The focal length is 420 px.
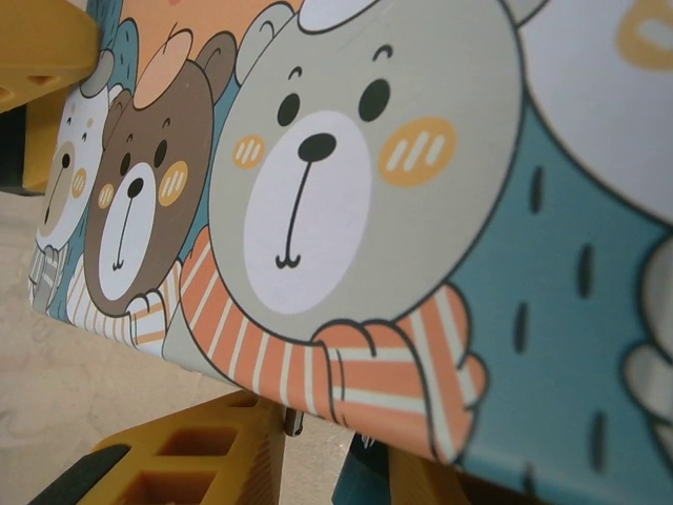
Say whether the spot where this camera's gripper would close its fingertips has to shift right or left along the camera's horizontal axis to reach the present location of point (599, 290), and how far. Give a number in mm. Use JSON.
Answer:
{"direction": "right", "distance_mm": 16}

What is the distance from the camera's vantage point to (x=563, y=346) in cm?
2.7

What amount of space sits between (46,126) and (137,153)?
103mm

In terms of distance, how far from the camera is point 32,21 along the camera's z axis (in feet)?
0.326

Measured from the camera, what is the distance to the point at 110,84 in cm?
10.0

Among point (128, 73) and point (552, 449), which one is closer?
point (552, 449)

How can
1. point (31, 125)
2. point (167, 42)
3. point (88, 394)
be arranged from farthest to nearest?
point (88, 394) > point (31, 125) > point (167, 42)

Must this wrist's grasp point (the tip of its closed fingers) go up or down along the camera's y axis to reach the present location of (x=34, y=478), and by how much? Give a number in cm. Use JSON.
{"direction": "down", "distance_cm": 12.6}

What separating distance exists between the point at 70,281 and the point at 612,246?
10.2 cm

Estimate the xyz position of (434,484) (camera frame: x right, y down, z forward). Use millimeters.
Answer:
(14, 32, 56)

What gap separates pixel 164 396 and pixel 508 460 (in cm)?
19.9

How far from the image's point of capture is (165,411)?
0.631ft

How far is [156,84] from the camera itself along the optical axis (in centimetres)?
8.2

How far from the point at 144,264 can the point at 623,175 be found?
68 millimetres

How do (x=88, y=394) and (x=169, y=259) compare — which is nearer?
(x=169, y=259)

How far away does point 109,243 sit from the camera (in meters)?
0.082

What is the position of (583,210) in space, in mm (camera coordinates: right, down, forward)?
(17, -3, 28)

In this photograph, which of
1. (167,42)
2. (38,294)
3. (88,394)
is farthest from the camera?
(88,394)

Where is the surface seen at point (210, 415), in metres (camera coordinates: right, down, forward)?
(-0.022, 0.030, 0.075)

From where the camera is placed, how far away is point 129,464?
6.0cm

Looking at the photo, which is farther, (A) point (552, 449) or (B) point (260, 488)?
(B) point (260, 488)

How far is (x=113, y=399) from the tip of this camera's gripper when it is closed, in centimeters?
19.2

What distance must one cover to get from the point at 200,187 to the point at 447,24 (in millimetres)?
41

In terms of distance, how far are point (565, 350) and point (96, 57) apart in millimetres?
128

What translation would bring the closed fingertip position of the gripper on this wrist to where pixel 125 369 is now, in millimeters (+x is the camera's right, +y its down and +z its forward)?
(-116, 32, 133)

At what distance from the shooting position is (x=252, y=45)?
0.062 metres

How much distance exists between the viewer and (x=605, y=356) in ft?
0.084
